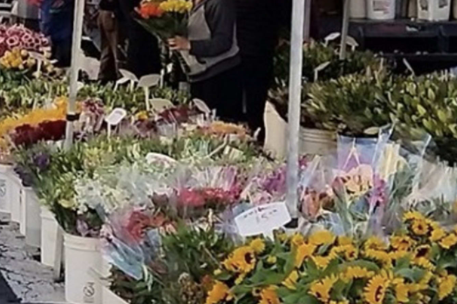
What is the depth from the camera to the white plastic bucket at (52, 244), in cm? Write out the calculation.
Opposite edges: (53, 214), (53, 279)
True size parallel to the image plane ≈ 35.2 cm
Apparent size = 279 − 214 = 65 px
Focal length ≈ 1430 px
Distance from the camera = focal length × true size ÷ apparent size = 1430 × 35.2 ÷ 65 = 774.4 cm
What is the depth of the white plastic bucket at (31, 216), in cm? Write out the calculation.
Opposite edges: (31, 187), (29, 252)
True size parallel to the image plane ≈ 37.7 cm
Apparent size = √((31 − 29)² + (252 − 187)²) = 65 px
Distance from the camera = focal length × true size ÷ apparent size = 1430 × 37.7 ÷ 65 = 829.4 cm
